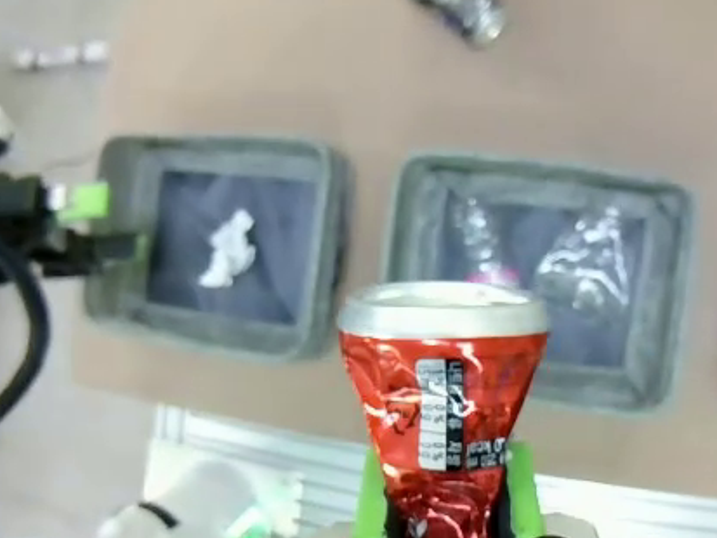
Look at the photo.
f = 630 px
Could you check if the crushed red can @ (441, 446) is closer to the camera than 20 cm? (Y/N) Y
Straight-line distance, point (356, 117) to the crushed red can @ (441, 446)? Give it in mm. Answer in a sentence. The straight-line distance between point (356, 117) and the crushed red can @ (441, 446) is 609 mm.
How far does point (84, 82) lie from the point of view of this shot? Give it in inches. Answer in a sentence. The camera is separated from point (84, 82) by 73.7 in.
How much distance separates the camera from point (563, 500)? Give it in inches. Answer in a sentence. The distance between the lens and point (563, 500) is 28.8 in.
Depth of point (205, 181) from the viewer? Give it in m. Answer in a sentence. The distance from the camera to point (205, 181) is 0.735 m.
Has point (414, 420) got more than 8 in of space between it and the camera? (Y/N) N
